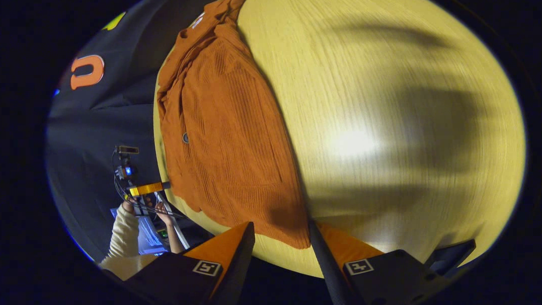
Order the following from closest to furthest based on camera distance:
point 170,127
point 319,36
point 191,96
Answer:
point 319,36 → point 191,96 → point 170,127

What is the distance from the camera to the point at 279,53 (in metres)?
0.136

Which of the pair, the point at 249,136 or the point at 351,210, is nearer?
the point at 351,210

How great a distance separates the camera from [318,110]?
121 millimetres

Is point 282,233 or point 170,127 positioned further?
point 170,127

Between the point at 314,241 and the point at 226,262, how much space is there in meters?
0.074

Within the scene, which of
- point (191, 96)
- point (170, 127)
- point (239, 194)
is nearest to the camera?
point (239, 194)

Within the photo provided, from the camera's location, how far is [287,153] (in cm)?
14.1

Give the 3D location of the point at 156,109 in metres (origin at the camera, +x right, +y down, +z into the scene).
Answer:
(-0.546, -0.231, 0.600)

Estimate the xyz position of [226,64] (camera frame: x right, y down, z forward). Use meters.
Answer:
(-0.060, -0.129, 0.176)

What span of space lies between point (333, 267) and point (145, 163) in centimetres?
133.2

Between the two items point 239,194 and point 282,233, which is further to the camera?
point 239,194

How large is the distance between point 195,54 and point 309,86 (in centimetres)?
26.9

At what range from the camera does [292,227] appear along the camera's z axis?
142mm

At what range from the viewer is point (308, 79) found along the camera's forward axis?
121 millimetres

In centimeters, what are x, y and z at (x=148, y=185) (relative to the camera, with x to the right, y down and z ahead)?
(-43.5, 12.8, 43.5)

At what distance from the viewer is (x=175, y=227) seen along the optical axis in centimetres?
67.3

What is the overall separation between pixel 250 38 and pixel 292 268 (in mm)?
351

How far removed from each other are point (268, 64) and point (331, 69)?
2.78 inches

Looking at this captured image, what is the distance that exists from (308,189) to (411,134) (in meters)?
0.101

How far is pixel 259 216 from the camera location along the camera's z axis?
6.64 inches

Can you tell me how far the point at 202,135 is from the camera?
228 millimetres

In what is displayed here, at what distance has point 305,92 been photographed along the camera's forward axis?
0.413ft
